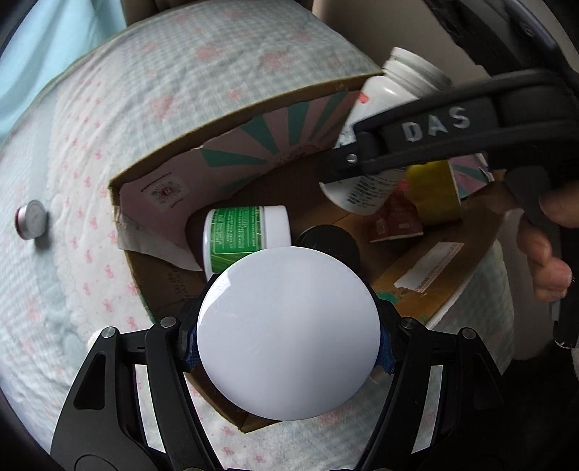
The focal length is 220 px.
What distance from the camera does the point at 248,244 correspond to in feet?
0.44

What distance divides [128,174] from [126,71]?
1.047 feet

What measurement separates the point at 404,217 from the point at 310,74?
0.23m

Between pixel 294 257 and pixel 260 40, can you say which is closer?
pixel 294 257

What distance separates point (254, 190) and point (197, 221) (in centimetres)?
6.3

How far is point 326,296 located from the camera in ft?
0.25

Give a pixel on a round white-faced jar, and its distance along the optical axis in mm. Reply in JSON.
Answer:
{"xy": [289, 331], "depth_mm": 70}

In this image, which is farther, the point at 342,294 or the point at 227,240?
the point at 227,240

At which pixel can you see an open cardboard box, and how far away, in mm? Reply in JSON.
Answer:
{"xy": [231, 119], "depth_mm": 126}

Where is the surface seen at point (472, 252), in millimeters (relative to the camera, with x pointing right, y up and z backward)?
(143, -24, -130)

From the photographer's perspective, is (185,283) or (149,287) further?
(185,283)

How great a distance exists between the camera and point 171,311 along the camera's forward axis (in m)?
0.11

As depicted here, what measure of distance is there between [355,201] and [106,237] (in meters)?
0.25

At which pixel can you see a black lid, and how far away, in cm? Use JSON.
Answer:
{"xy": [327, 239], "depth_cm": 16.6}

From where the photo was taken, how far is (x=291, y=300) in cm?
7.5

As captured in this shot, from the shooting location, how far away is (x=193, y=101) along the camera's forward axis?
0.23 m

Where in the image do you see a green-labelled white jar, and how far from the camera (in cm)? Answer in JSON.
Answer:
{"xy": [246, 235], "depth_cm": 13.6}

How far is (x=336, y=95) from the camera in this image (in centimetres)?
14.9

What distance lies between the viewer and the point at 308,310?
0.07m

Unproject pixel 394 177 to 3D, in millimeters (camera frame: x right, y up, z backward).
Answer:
(65, 28, -125)

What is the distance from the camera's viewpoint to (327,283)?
0.08 m

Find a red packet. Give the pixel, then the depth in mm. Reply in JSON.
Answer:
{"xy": [394, 217], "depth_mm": 185}

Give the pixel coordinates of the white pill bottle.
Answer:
(386,94)
